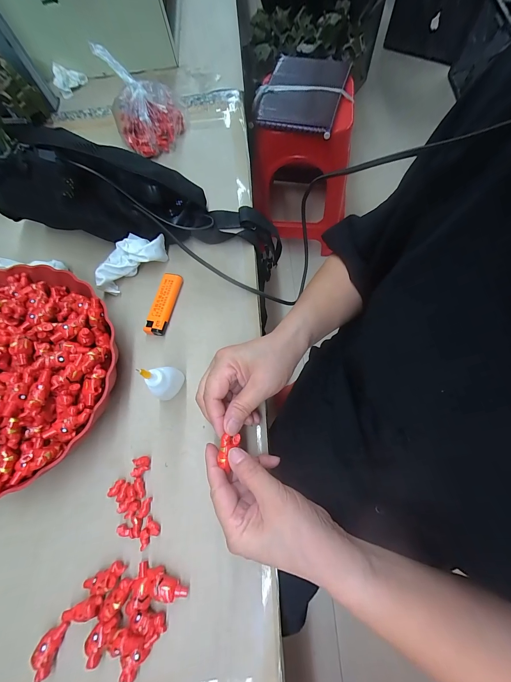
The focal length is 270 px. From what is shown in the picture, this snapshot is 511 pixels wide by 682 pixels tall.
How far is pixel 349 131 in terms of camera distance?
0.80m

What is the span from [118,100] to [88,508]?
21.25 inches

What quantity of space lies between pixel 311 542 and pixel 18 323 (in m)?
0.34

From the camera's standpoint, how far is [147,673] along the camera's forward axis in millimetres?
220

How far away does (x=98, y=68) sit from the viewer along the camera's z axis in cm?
55.7

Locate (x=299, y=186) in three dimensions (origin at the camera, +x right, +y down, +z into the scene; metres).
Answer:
(0.219, -0.769, 1.355)

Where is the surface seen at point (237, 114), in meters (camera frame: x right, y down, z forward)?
(-0.030, -0.377, 0.451)

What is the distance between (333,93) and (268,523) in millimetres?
1085

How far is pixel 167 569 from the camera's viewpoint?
0.807 feet

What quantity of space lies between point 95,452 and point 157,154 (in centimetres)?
43.0

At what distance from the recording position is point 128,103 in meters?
0.41

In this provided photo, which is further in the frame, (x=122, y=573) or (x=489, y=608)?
(x=122, y=573)

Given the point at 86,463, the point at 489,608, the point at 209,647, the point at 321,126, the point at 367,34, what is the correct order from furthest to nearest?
the point at 367,34 > the point at 321,126 > the point at 86,463 > the point at 209,647 > the point at 489,608

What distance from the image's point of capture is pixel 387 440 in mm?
227

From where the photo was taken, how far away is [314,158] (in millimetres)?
862

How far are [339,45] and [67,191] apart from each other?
1277 mm

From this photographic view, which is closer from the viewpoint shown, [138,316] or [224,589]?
[224,589]

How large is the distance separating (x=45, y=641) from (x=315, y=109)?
112.3cm

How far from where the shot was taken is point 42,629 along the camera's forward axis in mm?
238

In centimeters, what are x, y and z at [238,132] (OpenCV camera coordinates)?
(-2.9, -35.1, 45.8)

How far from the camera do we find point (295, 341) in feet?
0.88

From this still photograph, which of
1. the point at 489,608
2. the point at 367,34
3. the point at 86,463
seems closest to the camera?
the point at 489,608

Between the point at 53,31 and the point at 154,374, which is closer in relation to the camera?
the point at 154,374
